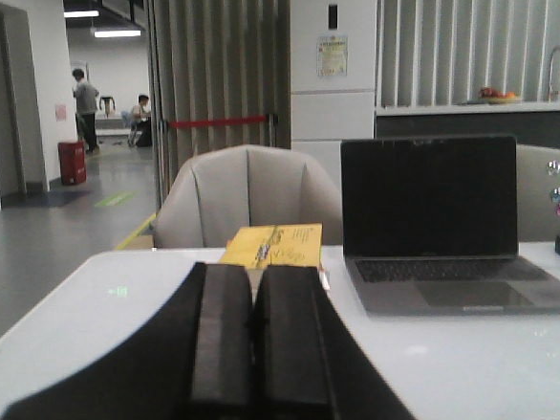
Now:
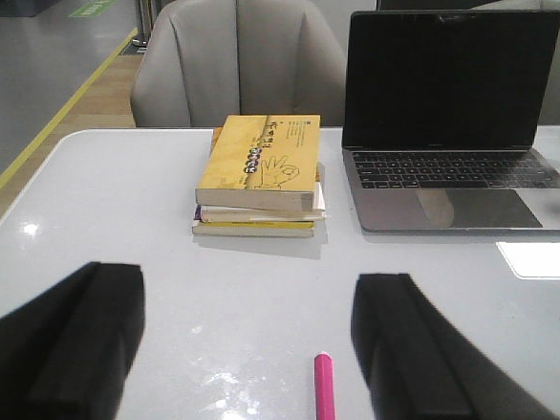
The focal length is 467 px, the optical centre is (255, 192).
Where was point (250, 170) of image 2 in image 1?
[261, 258]
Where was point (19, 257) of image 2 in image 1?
[44, 337]
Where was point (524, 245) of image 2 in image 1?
[520, 320]
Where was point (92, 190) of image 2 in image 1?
[115, 291]
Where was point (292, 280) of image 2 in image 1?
hidden
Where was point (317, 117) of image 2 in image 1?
[319, 225]
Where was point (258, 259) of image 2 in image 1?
hidden
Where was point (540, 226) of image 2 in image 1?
[533, 305]
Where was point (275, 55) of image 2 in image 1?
[281, 198]
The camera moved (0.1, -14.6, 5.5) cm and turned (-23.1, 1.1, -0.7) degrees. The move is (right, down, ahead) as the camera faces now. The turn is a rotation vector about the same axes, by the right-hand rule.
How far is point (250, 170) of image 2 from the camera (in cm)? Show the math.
Match in image 1: (261, 258)
Lens distortion: small
Corrected for the turn = (261, 258) rotated by (23.1, -1.1, 0.7) degrees = (252, 66)
Disparity in y = 66 − 170 = -104 px
Pixels from centre = 66 − 192 = -126 px
Depth = (focal length × move down − pixels from centre × move ahead) / disparity = (467 × (-14.6) − (-126) × 5.5) / (-104) = (-6818.2 − (-693)) / (-104) = -6125.2 / (-104) = 58.9 cm
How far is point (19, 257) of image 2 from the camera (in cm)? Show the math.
Match in image 1: (44, 337)
Lens distortion: small
Corrected for the turn = (44, 337) rotated by (23.1, -1.1, 0.7) degrees = (41, 142)
Disparity in y = 142 − 257 = -115 px
Pixels from centre = 142 − 192 = -50 px
Depth = (focal length × move down − pixels from centre × move ahead) / disparity = (467 × (-14.6) − (-50) × 5.5) / (-115) = (-6818.2 − (-275)) / (-115) = -6543.2 / (-115) = 56.9 cm
